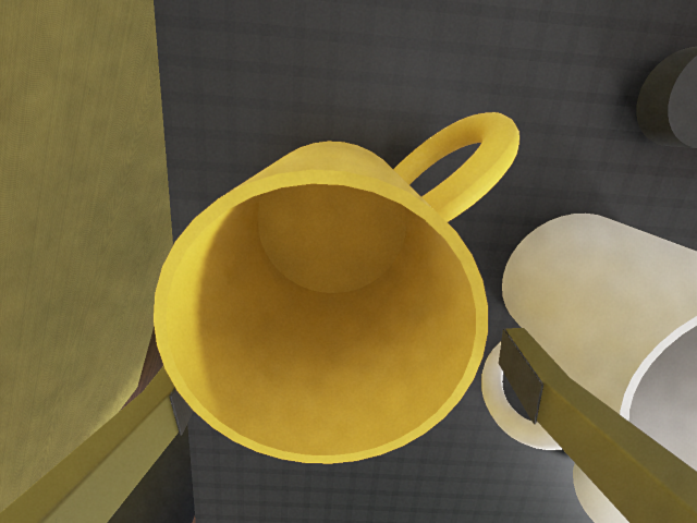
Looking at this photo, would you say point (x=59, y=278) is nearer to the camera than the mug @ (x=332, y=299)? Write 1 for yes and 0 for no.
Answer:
0
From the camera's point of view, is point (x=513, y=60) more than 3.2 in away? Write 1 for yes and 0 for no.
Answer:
1
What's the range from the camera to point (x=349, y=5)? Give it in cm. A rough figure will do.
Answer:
About 17 cm.
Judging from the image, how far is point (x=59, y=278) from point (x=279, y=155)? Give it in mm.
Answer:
About 556 mm.
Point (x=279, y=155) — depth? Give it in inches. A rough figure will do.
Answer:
About 8 in.
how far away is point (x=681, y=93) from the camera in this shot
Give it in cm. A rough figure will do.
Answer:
About 17 cm.
